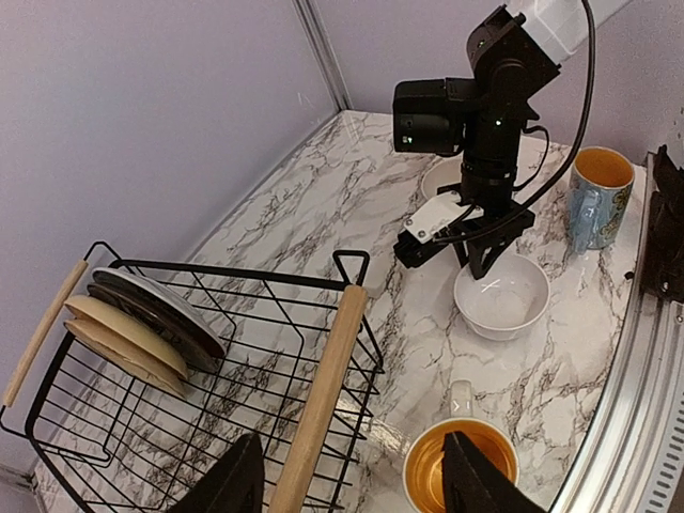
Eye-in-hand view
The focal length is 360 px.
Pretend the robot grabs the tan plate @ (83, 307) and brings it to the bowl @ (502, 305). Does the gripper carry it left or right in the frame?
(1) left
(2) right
2
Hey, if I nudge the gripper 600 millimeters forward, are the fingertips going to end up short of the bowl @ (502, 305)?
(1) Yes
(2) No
2
